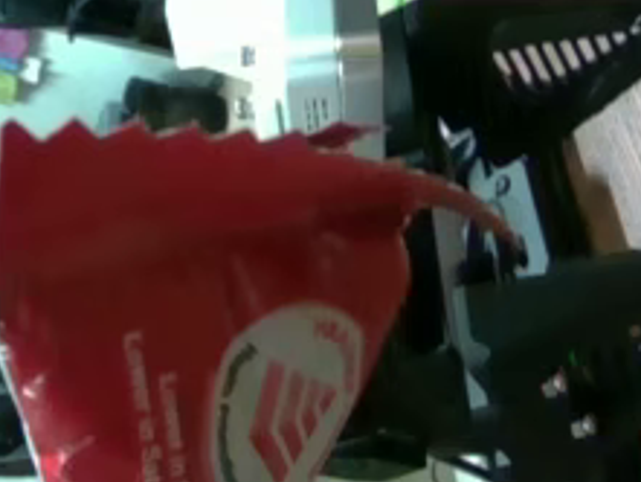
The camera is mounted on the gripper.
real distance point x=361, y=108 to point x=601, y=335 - 7.3 cm
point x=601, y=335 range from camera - 22.0 cm
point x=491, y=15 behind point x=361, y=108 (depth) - 6.9 cm
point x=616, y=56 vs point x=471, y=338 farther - point x=616, y=56
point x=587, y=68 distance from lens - 30.5 cm
